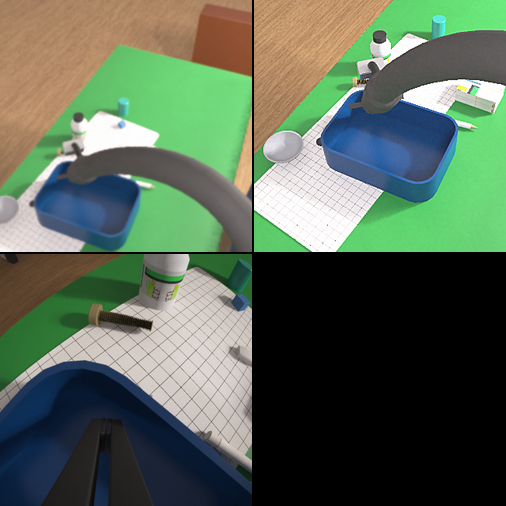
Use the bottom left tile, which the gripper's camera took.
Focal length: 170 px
What distance separates the cylinder from the camera?
[1] 41.6 centimetres
[2] 26.7 centimetres
[3] 17.1 centimetres
[4] 11.0 centimetres
[3]
From the fingertips, how far forward (along the gripper axis) is the block @ (x=240, y=302)?
[1] 11.0 centimetres
[2] 5.2 centimetres
[1]
I'm teleoperating. How do I nudge the gripper in its own frame to get to the bolt @ (x=115, y=318)?
[1] 0.6 centimetres to the right / 6.9 centimetres down / 7.9 centimetres forward
[2] 0.6 centimetres to the right / 6.9 centimetres up / 7.9 centimetres forward
[2]
Is the bottle within 5 centimetres of the gripper's line of approach?
[1] Yes
[2] No
[2]
